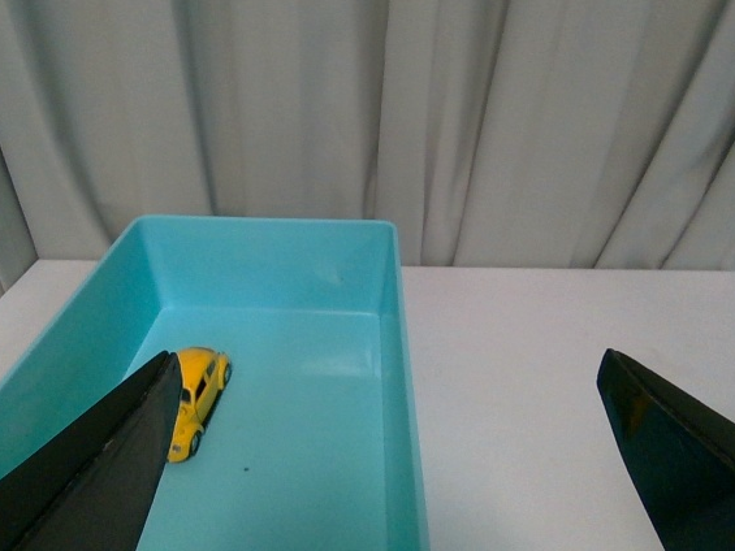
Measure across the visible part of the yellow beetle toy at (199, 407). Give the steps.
True size ~ 7.3 cm
Edge pixels: (196, 452), (205, 348)
Size in pixels = sqrt((205 - 196)**2 + (452 - 348)**2) = 104 px
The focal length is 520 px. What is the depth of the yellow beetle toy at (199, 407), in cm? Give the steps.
Distance from the camera = focal length * true size / size in pixels = 520 * 7.3 / 104 = 36.5 cm
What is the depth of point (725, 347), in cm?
48.4
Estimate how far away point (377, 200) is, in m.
0.52
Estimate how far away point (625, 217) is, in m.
0.53
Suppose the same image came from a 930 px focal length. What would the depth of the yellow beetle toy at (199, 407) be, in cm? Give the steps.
Distance from the camera = focal length * true size / size in pixels = 930 * 7.3 / 104 = 65.3 cm
